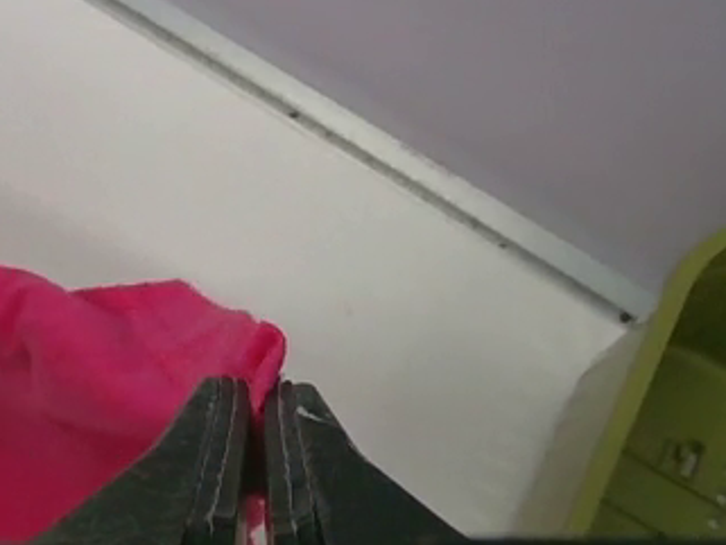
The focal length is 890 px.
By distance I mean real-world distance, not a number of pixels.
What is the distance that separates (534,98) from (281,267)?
0.611 feet

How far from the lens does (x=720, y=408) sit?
56.5 cm

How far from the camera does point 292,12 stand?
0.568 meters

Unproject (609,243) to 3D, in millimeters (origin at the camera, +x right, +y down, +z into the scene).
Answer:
(153, -18, 578)

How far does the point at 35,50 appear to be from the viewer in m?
0.616

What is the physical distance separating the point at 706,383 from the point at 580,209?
0.131m

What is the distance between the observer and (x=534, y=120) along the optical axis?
0.523 m

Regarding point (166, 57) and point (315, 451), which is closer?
point (315, 451)

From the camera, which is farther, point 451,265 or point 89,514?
point 451,265

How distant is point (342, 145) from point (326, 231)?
6.8 cm

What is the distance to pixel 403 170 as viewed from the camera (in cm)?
61.1

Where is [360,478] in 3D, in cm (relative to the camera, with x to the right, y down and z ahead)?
(0.0, 2.3, 9.8)

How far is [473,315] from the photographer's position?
577 mm

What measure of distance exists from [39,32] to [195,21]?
114 mm

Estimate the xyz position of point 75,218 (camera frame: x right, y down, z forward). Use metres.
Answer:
(-0.188, -0.036, 0.568)

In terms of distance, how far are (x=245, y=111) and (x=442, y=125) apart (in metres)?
0.139

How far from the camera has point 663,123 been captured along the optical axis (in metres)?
0.466

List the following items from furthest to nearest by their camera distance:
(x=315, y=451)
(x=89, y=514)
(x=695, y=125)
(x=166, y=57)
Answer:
(x=166, y=57) → (x=695, y=125) → (x=315, y=451) → (x=89, y=514)

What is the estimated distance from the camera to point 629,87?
459 mm

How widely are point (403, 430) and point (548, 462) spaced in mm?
84

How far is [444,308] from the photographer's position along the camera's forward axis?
0.576m

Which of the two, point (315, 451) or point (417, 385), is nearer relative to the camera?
point (315, 451)

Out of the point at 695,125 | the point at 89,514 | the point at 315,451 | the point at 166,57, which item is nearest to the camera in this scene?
the point at 89,514
